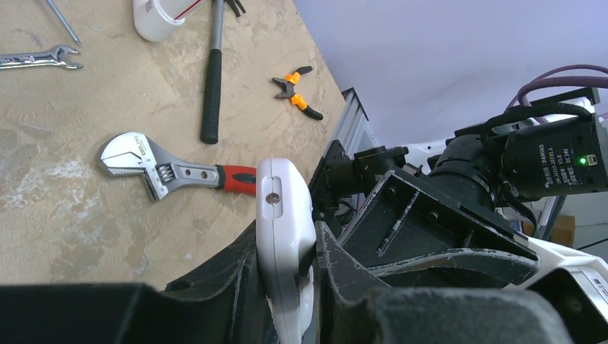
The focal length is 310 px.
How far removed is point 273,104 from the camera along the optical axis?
493 millimetres

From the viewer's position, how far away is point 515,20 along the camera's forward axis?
0.580 meters

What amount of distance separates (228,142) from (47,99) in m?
0.186

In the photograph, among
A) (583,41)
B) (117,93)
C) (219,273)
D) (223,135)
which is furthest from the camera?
(583,41)

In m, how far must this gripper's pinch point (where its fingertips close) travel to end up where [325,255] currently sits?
0.045

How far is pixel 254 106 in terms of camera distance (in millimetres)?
454

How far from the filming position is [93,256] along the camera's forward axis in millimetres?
248

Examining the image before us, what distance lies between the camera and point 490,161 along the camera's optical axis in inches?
9.78

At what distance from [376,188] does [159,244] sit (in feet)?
0.721

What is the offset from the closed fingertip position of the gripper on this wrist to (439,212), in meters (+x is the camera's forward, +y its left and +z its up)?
(0.040, -0.089, 0.001)

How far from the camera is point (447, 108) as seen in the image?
739 millimetres

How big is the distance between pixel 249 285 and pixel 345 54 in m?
0.696

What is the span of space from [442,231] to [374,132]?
67.9 centimetres

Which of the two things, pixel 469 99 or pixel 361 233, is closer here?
pixel 361 233

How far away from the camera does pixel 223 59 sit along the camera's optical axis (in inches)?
16.48

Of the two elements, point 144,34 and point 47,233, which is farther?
point 144,34

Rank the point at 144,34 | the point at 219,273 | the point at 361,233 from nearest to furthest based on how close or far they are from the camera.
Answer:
the point at 219,273 → the point at 361,233 → the point at 144,34

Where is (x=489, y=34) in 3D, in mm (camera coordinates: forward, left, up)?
(606, -359, 279)

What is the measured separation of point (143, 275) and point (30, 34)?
21.8 centimetres

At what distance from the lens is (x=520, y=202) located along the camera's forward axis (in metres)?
0.238

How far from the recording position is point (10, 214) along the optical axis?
213 mm

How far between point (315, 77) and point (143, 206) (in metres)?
0.447

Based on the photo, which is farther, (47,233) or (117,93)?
(117,93)

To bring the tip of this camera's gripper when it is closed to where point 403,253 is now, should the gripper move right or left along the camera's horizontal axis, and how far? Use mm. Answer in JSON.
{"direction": "right", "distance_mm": 63}

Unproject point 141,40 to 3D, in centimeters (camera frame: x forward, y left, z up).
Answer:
(32.3, 17.7, 14.2)

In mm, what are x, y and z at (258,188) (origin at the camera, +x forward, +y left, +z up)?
(114, 19, -5)

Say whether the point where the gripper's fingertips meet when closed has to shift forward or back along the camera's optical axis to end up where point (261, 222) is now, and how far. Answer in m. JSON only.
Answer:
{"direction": "back", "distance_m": 0.041}
